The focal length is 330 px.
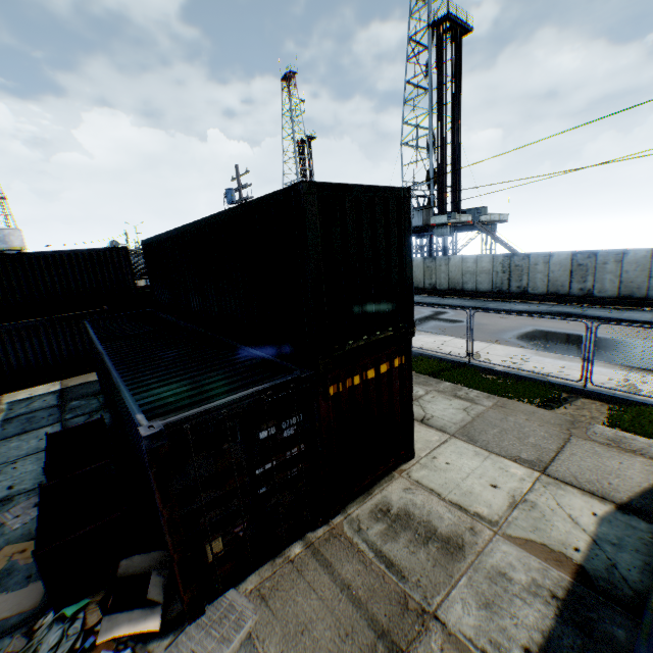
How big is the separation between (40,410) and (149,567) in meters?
10.9

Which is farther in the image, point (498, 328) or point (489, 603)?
point (498, 328)

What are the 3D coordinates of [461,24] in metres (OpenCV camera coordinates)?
(13.26, -29.58, 32.03)

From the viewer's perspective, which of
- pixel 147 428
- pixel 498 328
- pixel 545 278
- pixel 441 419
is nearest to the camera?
pixel 147 428

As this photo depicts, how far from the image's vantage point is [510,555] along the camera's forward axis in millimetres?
5215

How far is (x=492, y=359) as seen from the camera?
1330cm

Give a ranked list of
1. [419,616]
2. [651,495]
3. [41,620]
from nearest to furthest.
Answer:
[419,616], [41,620], [651,495]

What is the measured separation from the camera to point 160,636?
4531 millimetres

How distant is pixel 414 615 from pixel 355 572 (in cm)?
101

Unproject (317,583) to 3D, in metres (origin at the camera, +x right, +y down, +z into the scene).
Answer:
(-0.13, 3.97, 5.05)

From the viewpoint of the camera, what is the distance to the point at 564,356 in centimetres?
1295

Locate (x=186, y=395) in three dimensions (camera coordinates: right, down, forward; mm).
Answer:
(-2268, 1113, 5277)

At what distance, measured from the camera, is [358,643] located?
4.25m

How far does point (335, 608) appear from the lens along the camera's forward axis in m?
4.68

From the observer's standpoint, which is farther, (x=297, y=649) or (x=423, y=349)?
(x=423, y=349)

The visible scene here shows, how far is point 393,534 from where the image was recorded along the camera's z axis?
5785 millimetres

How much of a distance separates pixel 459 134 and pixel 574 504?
3930 centimetres

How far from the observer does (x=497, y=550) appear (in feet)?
17.4

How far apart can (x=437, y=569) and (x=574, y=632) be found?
1.72 metres

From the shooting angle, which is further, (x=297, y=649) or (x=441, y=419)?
(x=441, y=419)

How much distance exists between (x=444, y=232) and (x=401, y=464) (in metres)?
29.6

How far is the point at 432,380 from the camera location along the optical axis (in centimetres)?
1191

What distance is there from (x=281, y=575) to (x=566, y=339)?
640 inches
